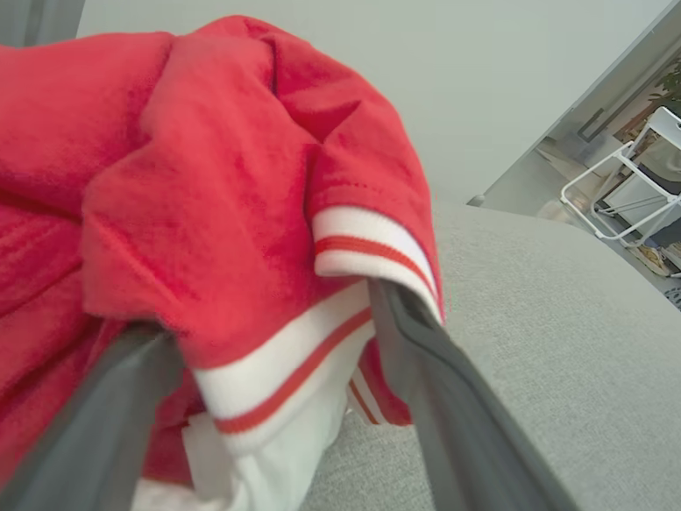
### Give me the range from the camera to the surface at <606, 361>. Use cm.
41.5 centimeters

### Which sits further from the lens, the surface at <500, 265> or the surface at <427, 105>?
the surface at <427, 105>

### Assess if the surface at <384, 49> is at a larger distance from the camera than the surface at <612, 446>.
yes

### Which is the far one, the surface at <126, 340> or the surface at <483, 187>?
the surface at <483, 187>

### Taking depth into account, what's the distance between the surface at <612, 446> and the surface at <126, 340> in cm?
33.3 centimeters

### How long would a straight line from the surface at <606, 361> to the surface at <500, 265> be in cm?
11.8 centimeters

